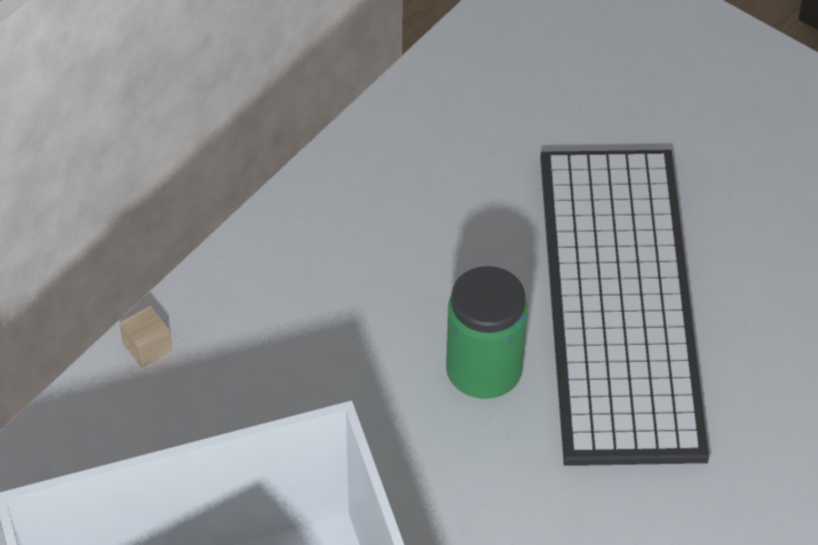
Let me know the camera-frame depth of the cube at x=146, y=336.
About 6.9 ft.
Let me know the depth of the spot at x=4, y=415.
About 8.4 ft.
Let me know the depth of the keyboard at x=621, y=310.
About 7.0 ft.
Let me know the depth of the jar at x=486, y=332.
About 6.6 ft.
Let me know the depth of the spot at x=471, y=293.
About 6.7 ft.
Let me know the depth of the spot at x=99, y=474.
About 6.1 ft.
